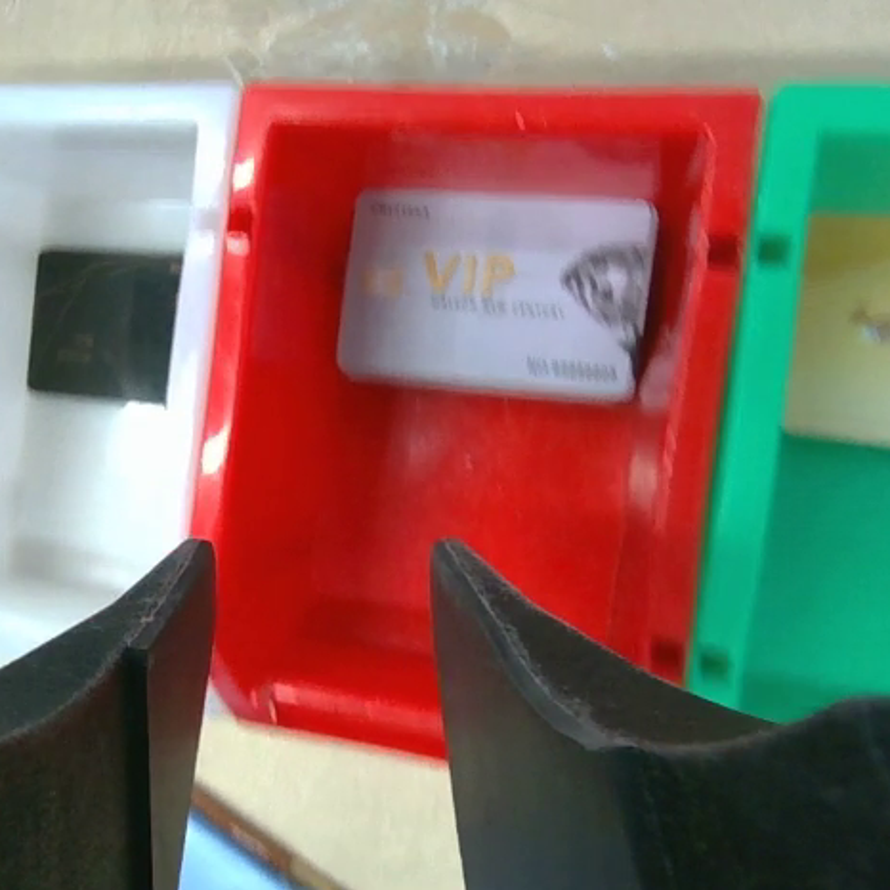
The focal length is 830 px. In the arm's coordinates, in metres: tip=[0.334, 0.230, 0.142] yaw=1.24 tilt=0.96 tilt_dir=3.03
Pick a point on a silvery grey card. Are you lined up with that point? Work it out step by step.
Silvery grey card: at (497, 281)
Spot straight below the gripper: (444, 528)
Offset right in the image ≈ 0.021 m
Offset up in the image ≈ 0.073 m
Image right, in the arm's axes = (cos(yaw), sin(yaw)) = (cos(1.24), sin(1.24)) = (0.325, 0.946)
Image up, in the arm's axes = (-sin(yaw), cos(yaw)) = (-0.946, 0.325)
Move = offset right × image right + offset up × image up = 0.021 × (0.325, 0.946) + 0.073 × (-0.946, 0.325) = (-0.062, 0.044) m
Target = tip + move = (0.334, 0.230) + (-0.062, 0.044) = (0.272, 0.274) m
Length of the move = √((-0.062)² + 0.044²) = 0.076 m
Lined up (within 0.02 m)? 0.076 ≥ 0.02, so no
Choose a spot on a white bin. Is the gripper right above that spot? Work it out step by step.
White bin: at (8, 507)
Spot straight below the gripper: (444, 528)
Offset right in the image ≈ -0.167 m
Offset up in the image ≈ 0.007 m
Image right, in the arm's axes = (cos(yaw), sin(yaw)) = (cos(1.24), sin(1.24)) = (0.325, 0.946)
Image up, in the arm's axes = (-sin(yaw), cos(yaw)) = (-0.946, 0.325)
Move = offset right × image right + offset up × image up = -0.167 × (0.325, 0.946) + 0.007 × (-0.946, 0.325) = (-0.061, -0.156) m
Target = tip + move = (0.334, 0.230) + (-0.061, -0.156) = (0.273, 0.074) m
Length of the move = √((-0.061)² + (-0.156)²) = 0.168 m
Lined up (within 0.02 m)? 0.168 ≥ 0.02, so no
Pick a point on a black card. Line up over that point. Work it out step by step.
Black card: at (104, 291)
Spot straight below the gripper: (444, 528)
Offset right in the image ≈ -0.123 m
Offset up in the image ≈ 0.086 m
Image right, in the arm's axes = (cos(yaw), sin(yaw)) = (cos(1.24), sin(1.24)) = (0.325, 0.946)
Image up, in the arm's axes = (-sin(yaw), cos(yaw)) = (-0.946, 0.325)
Move = offset right × image right + offset up × image up = -0.123 × (0.325, 0.946) + 0.086 × (-0.946, 0.325) = (-0.121, -0.088) m
Target = tip + move = (0.334, 0.230) + (-0.121, -0.088) = (0.213, 0.142) m
Length of the move = √((-0.121)² + (-0.088)²) = 0.150 m
Lined up before moving (within 0.02 m)? 0.150 ≥ 0.02, so no
